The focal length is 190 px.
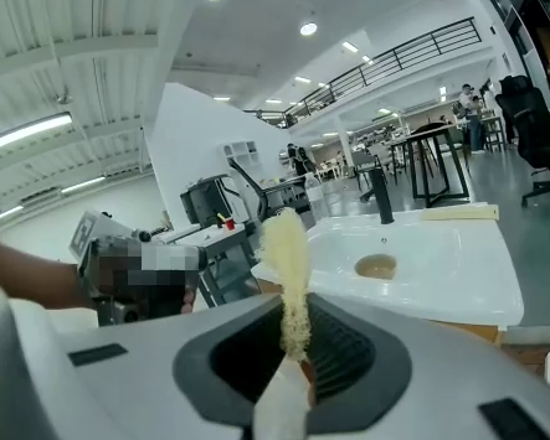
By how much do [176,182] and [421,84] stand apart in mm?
6833

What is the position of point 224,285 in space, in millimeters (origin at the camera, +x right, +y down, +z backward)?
(-353, 454, -1265)

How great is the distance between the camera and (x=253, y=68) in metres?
5.897

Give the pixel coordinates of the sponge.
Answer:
(282, 254)

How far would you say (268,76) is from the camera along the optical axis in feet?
20.171

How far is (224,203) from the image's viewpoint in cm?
280.2

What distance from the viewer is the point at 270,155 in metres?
5.052

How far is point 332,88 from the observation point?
5435mm

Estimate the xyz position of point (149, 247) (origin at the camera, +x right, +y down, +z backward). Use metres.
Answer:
(-0.123, 0.028, -0.169)

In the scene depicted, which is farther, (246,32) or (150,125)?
(246,32)

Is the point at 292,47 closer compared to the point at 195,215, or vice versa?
the point at 195,215

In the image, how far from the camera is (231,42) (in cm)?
439.9

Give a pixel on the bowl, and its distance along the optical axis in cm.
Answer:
(376, 264), 48.7 cm

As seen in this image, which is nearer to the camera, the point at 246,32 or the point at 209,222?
the point at 209,222

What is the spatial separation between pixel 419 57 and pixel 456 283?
653.3 centimetres

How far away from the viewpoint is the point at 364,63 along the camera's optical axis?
4.311 meters

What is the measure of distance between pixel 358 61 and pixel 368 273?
7.473 m

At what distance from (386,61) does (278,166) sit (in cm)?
487.4

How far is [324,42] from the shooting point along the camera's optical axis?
4.438 meters
